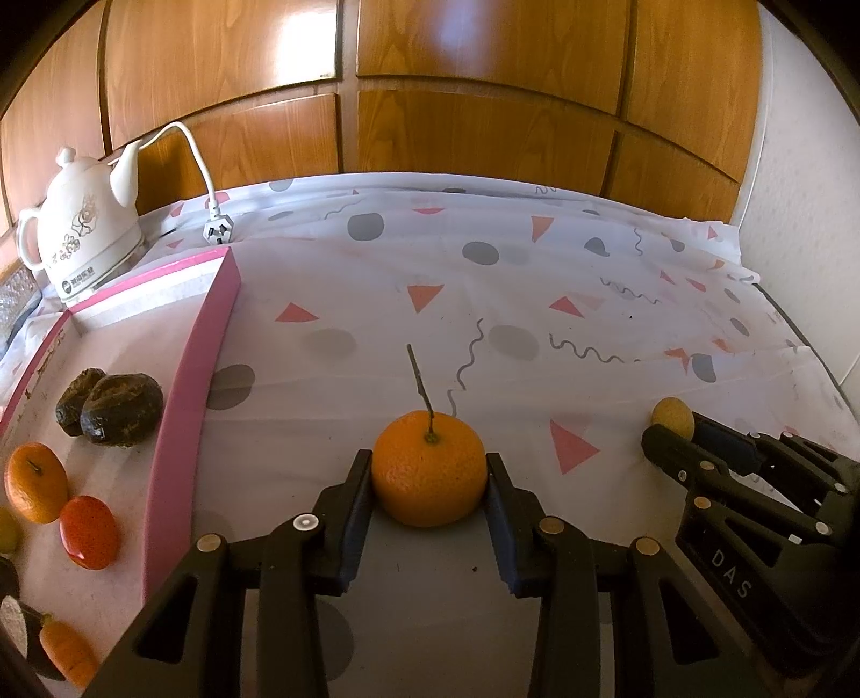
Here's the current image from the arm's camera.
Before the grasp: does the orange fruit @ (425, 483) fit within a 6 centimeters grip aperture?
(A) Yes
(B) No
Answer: A
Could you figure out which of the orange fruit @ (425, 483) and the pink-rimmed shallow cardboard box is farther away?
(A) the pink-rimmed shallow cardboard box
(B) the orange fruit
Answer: A
